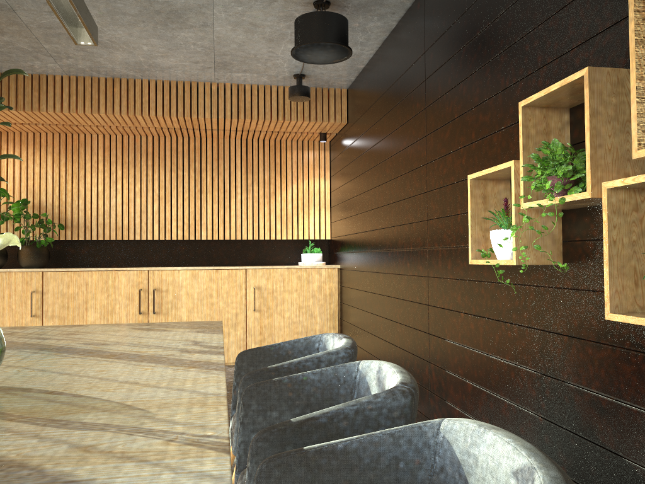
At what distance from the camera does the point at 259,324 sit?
726cm

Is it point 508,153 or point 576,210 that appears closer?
point 576,210

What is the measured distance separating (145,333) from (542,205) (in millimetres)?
2324

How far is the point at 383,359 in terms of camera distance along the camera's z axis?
18.1 ft

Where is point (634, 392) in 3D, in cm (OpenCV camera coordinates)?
(122, 59, 219)

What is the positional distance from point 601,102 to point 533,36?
3.13ft

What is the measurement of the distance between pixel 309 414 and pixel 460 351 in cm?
217

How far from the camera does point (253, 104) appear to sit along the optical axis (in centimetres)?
680

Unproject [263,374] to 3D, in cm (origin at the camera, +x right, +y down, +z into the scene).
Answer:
(-28, 63, 265)

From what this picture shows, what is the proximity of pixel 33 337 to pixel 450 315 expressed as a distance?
2660 millimetres

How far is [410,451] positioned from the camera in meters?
1.53

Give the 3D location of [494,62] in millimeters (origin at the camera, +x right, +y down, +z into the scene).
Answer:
(1011, -1059, 3289)

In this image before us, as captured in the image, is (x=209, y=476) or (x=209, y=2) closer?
(x=209, y=476)

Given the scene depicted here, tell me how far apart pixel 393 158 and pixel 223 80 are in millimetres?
2612

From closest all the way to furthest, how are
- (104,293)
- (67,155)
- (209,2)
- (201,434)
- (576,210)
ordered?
(201,434), (576,210), (209,2), (104,293), (67,155)

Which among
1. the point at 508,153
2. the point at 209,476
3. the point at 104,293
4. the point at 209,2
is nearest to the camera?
the point at 209,476

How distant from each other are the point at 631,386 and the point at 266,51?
4.69 metres

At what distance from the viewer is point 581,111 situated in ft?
8.19

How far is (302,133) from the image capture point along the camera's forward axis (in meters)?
7.66

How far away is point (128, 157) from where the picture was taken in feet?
25.0

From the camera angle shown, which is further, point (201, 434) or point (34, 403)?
point (34, 403)

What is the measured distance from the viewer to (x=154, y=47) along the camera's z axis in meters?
5.60

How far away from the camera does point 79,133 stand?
7485 millimetres
